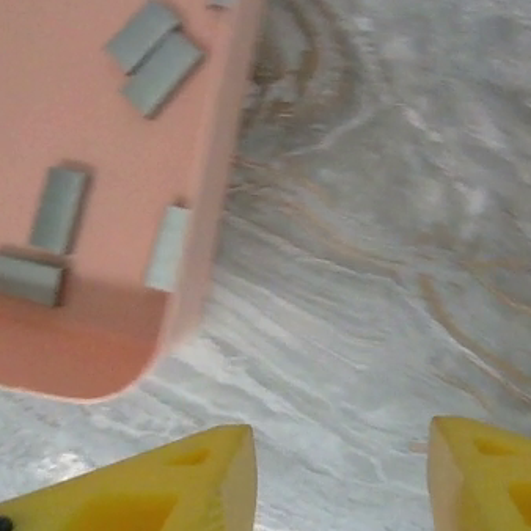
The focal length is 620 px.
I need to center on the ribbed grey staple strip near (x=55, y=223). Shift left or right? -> left
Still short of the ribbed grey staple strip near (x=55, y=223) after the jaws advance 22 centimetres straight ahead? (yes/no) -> no
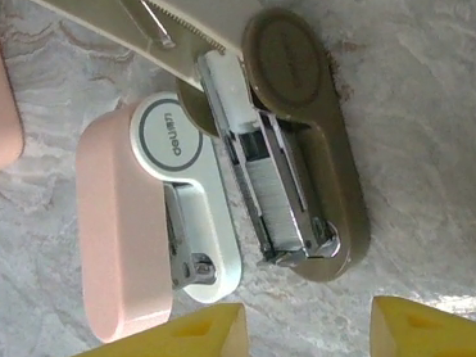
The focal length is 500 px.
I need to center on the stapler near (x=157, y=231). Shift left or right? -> left
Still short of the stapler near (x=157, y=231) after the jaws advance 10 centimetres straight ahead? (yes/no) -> no
